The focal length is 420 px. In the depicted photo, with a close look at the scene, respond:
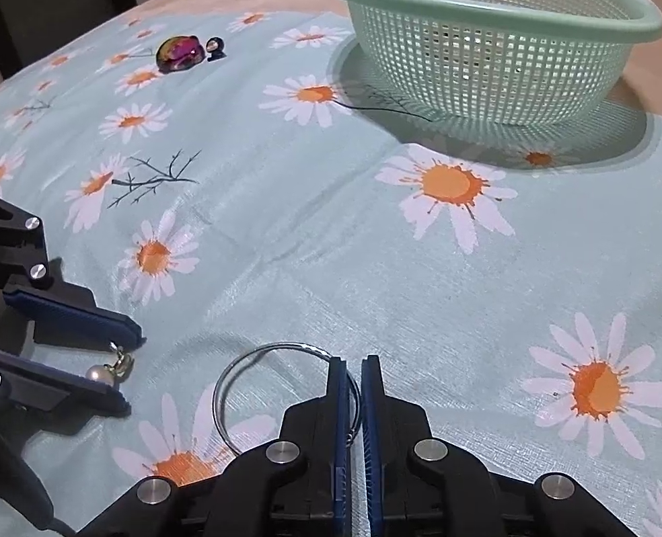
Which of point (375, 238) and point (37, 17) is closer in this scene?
point (375, 238)

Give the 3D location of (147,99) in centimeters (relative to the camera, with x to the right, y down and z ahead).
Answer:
(-14.0, -12.8, 27.4)

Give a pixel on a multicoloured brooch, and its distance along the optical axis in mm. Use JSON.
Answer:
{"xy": [177, 52], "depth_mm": 308}

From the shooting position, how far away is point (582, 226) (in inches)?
5.77

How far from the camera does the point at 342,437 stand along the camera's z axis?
3.47 inches

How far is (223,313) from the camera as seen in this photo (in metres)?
0.140

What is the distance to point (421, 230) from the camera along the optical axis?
0.513ft

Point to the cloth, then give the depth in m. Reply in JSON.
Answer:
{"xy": [480, 279], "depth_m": 0.138}

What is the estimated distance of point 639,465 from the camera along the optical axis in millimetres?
85

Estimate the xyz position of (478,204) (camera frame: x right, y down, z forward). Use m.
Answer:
(0.060, -0.026, 0.161)

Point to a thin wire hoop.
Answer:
(238, 380)

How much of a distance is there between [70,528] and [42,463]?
1.08 inches

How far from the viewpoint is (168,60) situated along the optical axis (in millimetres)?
310

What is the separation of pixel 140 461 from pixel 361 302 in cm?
8.9

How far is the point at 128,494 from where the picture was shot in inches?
2.52

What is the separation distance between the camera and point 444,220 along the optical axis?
15.8cm

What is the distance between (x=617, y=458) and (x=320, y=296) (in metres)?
0.110

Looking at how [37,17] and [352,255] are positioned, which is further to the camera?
[37,17]

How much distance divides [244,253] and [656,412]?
0.158m

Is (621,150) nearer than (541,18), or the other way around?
(541,18)
